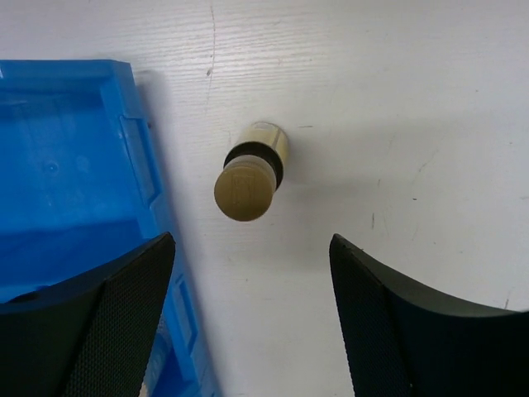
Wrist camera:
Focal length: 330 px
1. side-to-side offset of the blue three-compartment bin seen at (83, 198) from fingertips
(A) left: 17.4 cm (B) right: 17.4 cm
(A) left: 17.4 cm
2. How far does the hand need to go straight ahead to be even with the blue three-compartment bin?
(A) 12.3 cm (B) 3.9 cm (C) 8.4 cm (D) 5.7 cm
(A) 12.3 cm
